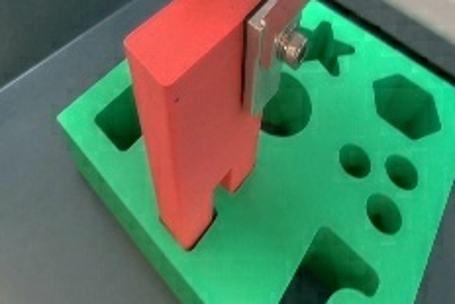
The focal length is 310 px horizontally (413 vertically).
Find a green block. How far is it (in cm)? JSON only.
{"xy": [310, 271], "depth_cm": 21.2}
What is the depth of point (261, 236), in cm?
17.4
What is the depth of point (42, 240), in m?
0.221
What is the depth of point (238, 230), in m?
0.174
